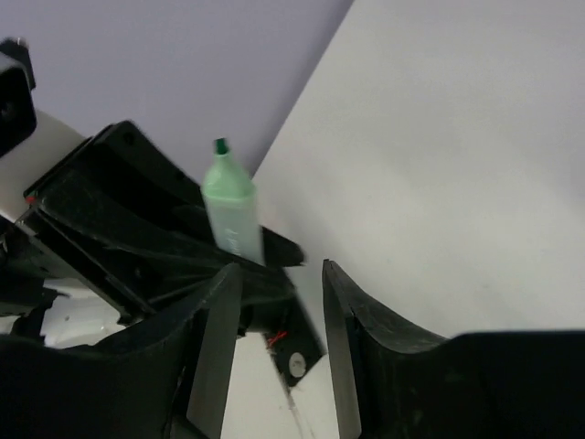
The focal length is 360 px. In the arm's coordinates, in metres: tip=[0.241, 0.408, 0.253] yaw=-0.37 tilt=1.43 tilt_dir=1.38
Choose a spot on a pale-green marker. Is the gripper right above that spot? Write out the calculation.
Pale-green marker: pixel (228, 189)
Where the gripper would land: (517, 326)
Offset right in the image: about -0.001 m
Offset up in the image: about 0.028 m
Image right, in the arm's axes = (cos(yaw), sin(yaw)) = (cos(-0.37), sin(-0.37)) = (0.932, -0.362)
Image up, in the arm's axes = (-sin(yaw), cos(yaw)) = (0.362, 0.932)
Move = offset right * image right + offset up * image up = -0.001 * (0.932, -0.362) + 0.028 * (0.362, 0.932) = (0.009, 0.026) m
Goal = tip + move = (0.241, 0.408) + (0.009, 0.026) = (0.250, 0.434) m
Length of the move = sqrt(0.009^2 + 0.026^2) = 0.028 m
Lined up (within 0.02 m)? 0.028 >= 0.02, so no
